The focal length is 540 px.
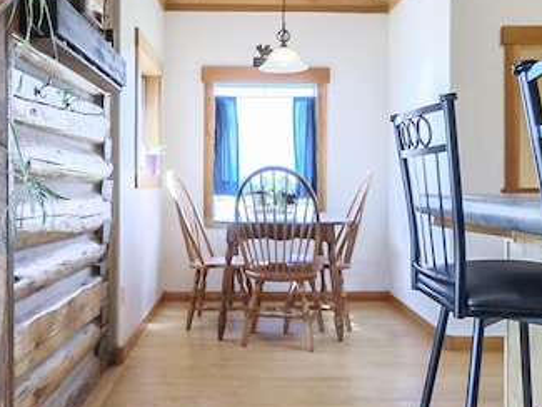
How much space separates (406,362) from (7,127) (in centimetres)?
233

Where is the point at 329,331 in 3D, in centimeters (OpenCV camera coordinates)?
(39, 82, 364)

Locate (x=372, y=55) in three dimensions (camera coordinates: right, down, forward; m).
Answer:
(0.87, -1.26, 4.47)

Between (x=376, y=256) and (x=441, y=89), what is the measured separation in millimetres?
1724

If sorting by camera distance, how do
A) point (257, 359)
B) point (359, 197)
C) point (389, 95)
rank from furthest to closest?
point (389, 95), point (359, 197), point (257, 359)

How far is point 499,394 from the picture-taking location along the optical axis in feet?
8.47

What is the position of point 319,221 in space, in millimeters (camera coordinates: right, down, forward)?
(289, 93, 3211)

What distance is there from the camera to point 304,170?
4.59 metres

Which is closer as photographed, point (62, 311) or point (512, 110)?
point (62, 311)

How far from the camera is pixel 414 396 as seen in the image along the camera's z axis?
101 inches

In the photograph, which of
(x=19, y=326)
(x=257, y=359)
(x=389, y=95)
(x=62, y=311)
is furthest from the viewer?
(x=389, y=95)

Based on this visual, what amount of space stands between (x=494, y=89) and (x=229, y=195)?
2.34 meters

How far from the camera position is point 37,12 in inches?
63.4

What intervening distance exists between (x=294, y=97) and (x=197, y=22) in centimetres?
102

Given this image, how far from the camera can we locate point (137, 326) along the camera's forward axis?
3459 mm

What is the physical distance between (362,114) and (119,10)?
7.62ft

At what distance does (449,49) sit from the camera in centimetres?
316

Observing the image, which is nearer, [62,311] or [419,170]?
[62,311]

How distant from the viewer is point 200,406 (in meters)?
2.47

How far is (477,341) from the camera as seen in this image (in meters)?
1.29

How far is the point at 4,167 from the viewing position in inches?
63.4

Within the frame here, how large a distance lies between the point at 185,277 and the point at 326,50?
2.21 m

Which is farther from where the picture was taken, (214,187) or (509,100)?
(214,187)
